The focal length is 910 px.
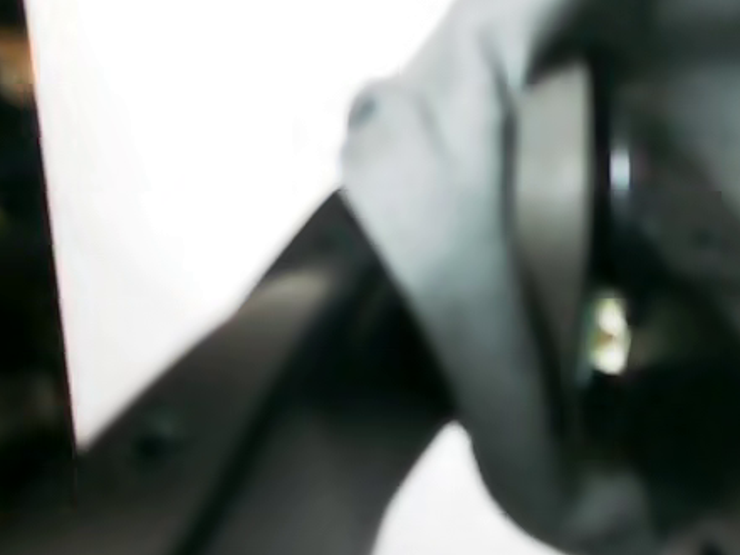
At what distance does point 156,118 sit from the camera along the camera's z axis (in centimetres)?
36.6

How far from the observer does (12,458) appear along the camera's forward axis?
113.9 centimetres

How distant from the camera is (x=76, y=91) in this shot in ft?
1.311

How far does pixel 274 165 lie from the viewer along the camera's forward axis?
32.5cm

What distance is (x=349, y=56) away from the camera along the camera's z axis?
0.296 m
